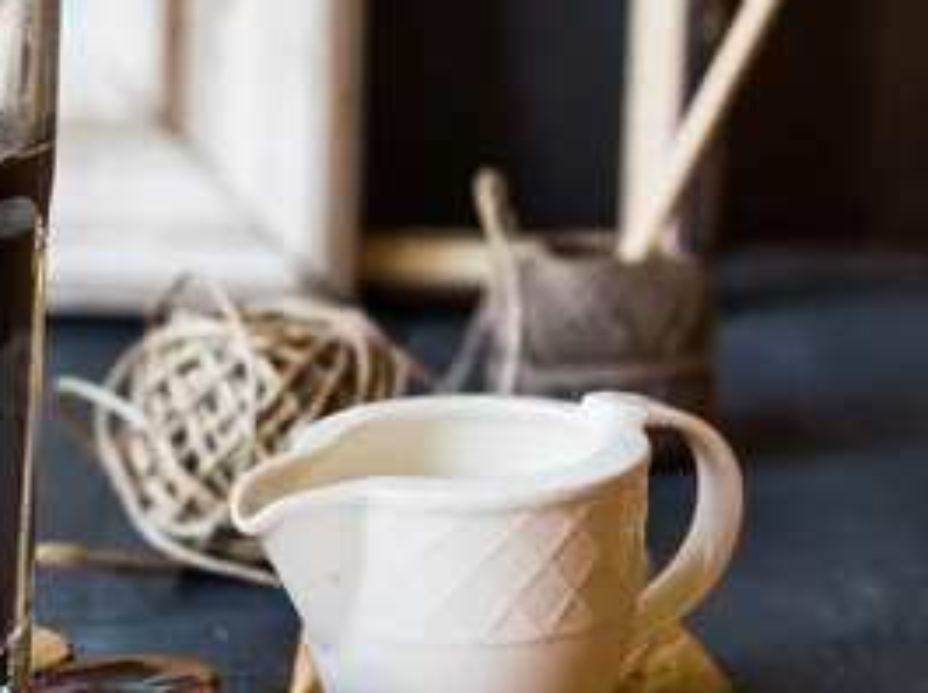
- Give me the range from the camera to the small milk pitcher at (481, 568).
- About 30.6 inches
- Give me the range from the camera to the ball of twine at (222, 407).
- About 36.6 inches
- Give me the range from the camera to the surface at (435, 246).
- About 46.7 inches
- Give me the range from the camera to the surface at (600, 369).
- About 40.3 inches
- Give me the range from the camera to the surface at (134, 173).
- About 45.4 inches
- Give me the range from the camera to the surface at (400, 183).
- About 47.6 inches
